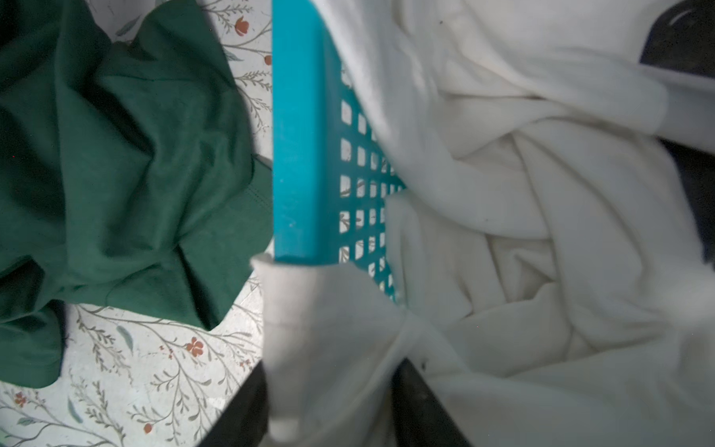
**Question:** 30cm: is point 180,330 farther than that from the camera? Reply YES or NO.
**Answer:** NO.

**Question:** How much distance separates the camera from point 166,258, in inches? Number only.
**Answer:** 7.4

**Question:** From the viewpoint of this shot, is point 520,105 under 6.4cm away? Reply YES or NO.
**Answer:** NO.

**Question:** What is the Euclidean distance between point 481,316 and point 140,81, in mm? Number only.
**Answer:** 233

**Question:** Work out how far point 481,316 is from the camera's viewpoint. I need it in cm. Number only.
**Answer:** 15.2

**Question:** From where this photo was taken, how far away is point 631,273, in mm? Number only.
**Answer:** 139

